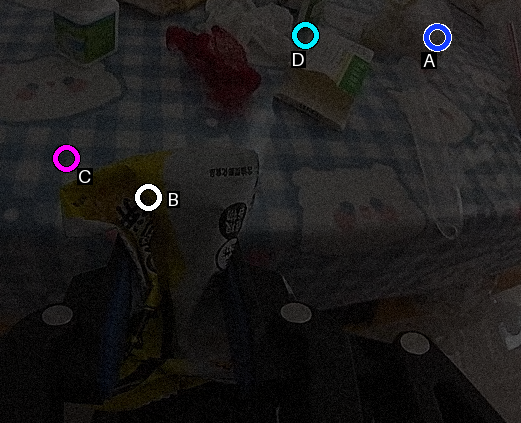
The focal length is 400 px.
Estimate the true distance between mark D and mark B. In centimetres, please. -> 32.8 cm
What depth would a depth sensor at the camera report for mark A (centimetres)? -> 37.2 cm
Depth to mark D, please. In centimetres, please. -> 36.8 cm
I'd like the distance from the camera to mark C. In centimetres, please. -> 21.3 cm
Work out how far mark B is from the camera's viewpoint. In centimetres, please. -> 9.9 cm
